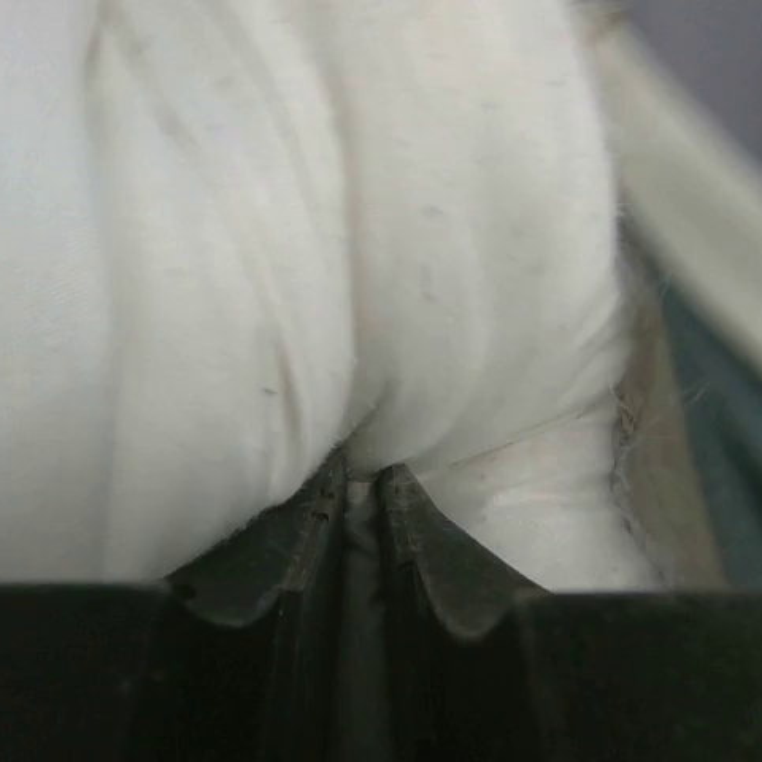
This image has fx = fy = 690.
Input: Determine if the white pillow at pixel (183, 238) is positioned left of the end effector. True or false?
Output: True
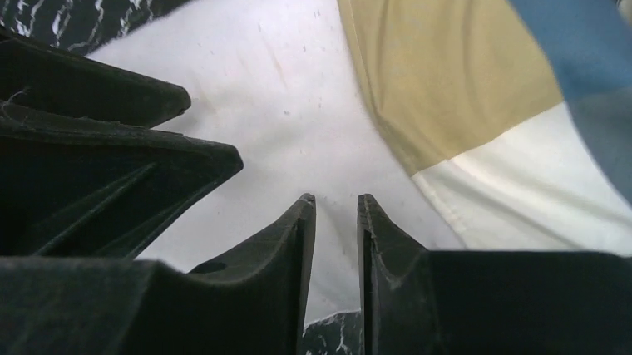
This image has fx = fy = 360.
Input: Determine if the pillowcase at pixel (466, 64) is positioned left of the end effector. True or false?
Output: False
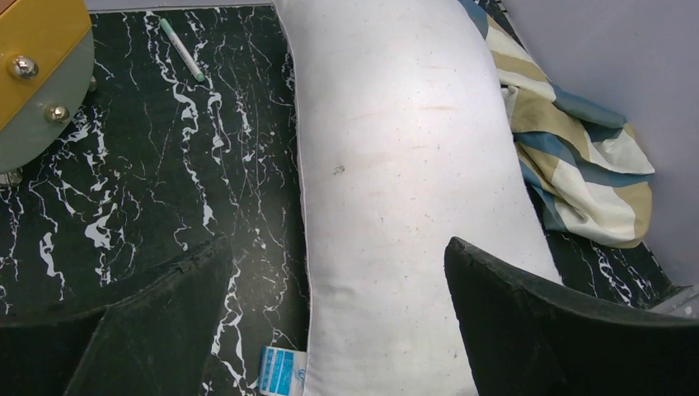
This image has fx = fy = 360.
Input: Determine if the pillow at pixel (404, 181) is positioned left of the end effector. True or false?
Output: False
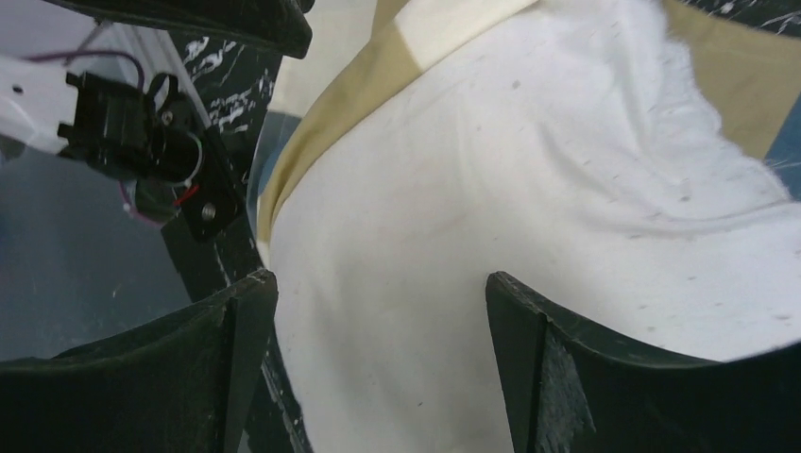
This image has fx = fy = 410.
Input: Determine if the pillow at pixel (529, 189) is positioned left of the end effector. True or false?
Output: False
